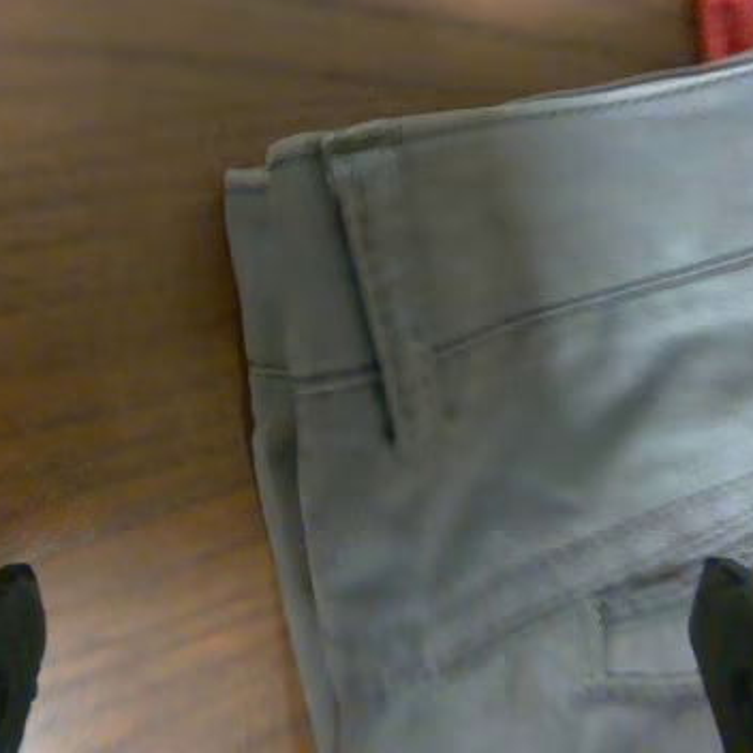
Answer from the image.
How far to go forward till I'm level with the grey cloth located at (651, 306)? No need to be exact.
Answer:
72 mm
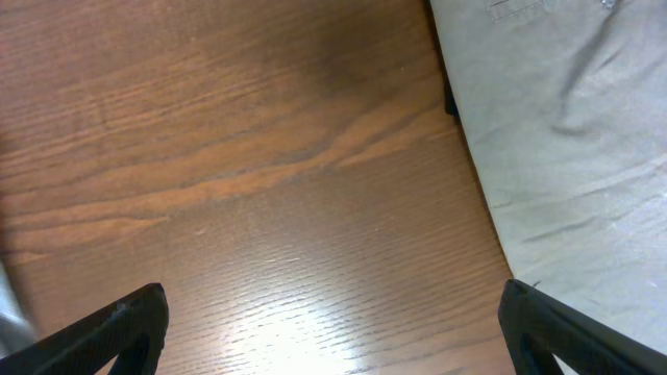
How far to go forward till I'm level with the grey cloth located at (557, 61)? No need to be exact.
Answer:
171 mm
